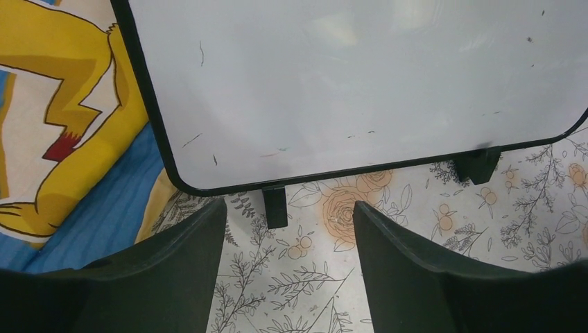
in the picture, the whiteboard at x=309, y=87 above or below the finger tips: Above.
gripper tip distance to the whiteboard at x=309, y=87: 2.4 inches.
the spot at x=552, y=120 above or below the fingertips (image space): Above.
